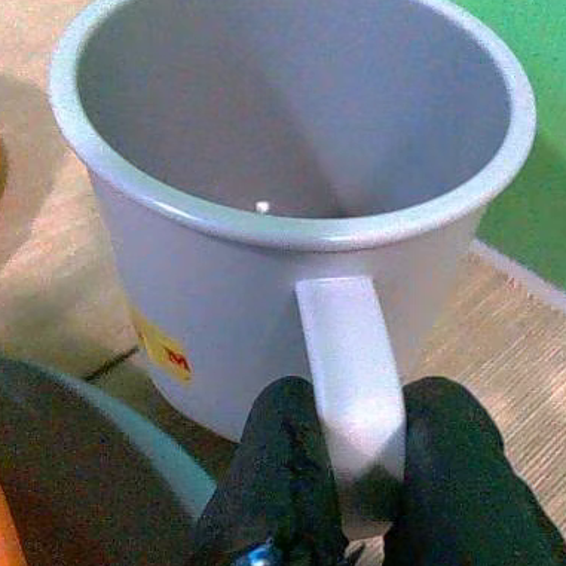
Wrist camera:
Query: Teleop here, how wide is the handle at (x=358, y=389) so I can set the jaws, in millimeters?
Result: 11 millimeters
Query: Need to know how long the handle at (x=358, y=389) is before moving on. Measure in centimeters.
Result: 3.8 centimeters
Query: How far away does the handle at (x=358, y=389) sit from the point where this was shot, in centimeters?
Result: 8.0 centimeters
